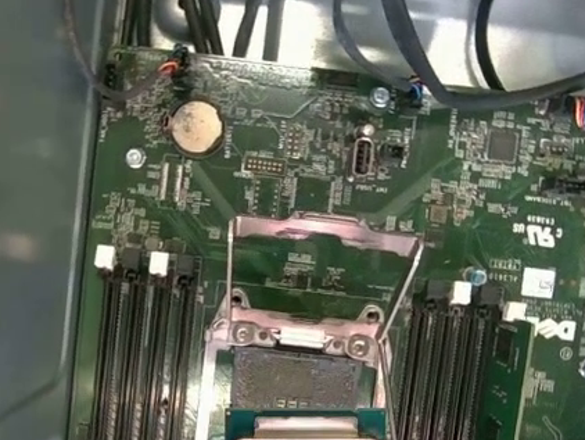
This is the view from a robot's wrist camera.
Operator: How far from the camera would you say point (x=462, y=271) is in mm?
Robot: About 227 mm from the camera.
Operator: Estimate the camera's range to point (x=51, y=383). Use mm.
Robot: I'd estimate 203 mm.
Operator: What's the depth to point (x=233, y=225) in mm?
Robot: 214 mm from the camera.
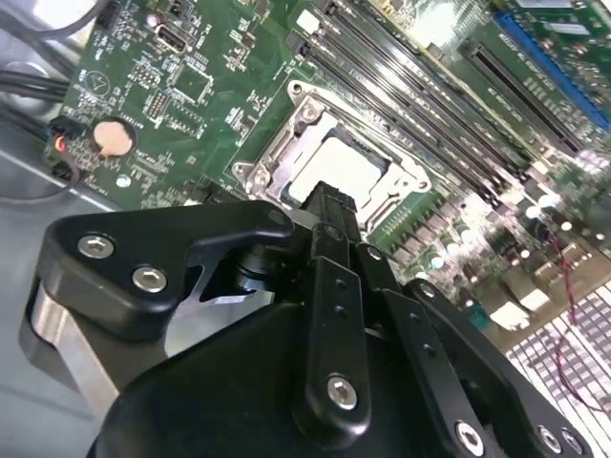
Operator: How far from the camera would you say point (x=52, y=215) is in mm?
Robot: About 200 mm from the camera.
Operator: Estimate the camera's range to point (x=180, y=181). Use mm.
Robot: I'd estimate 227 mm.
Operator: What's the depth to point (x=374, y=206) in mm?
Robot: 232 mm from the camera.
